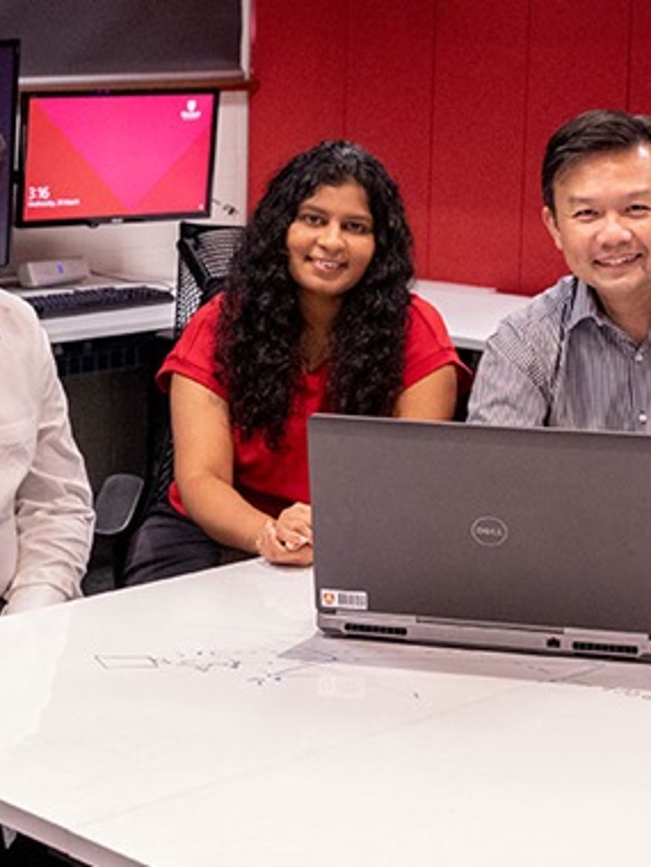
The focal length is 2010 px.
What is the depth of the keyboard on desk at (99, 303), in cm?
520.7
